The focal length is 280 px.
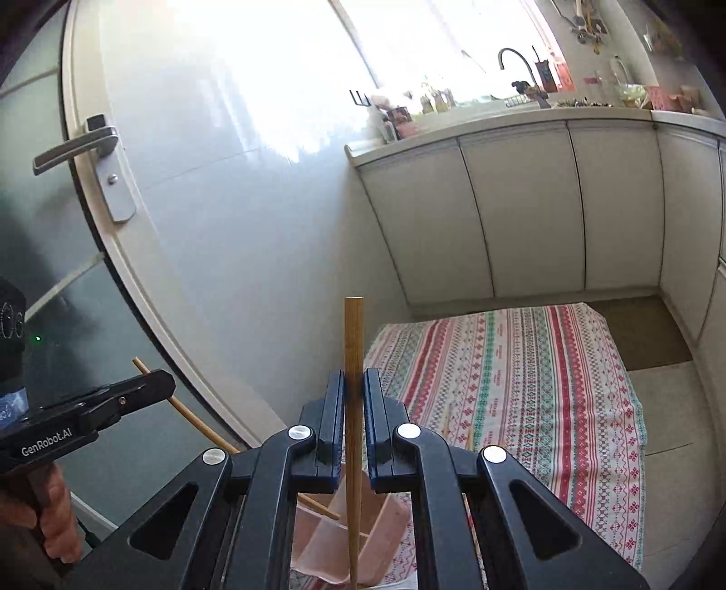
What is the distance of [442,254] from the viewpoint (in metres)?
1.04

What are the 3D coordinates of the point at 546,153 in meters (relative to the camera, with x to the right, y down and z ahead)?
(0.619, -0.495, 0.636)

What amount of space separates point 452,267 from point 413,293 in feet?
0.75

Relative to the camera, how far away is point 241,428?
387mm

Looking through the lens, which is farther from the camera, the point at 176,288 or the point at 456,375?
the point at 456,375

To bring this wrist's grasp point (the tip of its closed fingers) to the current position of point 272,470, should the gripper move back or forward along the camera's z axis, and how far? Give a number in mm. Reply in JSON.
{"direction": "back", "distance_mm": 67}

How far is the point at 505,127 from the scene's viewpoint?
2.154ft

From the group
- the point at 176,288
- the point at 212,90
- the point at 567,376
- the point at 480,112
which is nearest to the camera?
the point at 176,288

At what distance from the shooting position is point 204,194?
48.1cm

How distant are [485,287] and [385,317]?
0.43m

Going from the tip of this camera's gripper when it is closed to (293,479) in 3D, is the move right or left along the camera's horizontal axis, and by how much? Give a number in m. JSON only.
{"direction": "left", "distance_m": 0.018}

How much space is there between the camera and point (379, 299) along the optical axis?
104.5cm

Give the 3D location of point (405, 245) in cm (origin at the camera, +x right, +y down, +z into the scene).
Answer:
(20.6, -24.7, 109.7)

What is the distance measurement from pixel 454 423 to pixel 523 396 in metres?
0.14

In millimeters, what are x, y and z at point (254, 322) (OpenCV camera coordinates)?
(-218, 33, 579)

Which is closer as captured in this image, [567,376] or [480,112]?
[567,376]

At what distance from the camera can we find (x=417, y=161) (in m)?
0.86

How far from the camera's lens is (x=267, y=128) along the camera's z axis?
0.62m

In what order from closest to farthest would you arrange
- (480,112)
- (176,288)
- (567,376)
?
(176,288)
(567,376)
(480,112)

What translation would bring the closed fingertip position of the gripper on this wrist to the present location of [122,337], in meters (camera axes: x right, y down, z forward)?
(-0.299, 0.003, 0.134)

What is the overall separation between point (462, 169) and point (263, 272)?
0.72m

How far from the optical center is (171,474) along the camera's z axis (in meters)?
0.28

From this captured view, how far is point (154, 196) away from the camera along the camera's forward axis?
38.7cm

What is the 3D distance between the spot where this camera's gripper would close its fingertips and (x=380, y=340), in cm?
60.8

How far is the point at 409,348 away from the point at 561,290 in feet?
2.40

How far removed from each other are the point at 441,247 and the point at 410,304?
0.33 metres
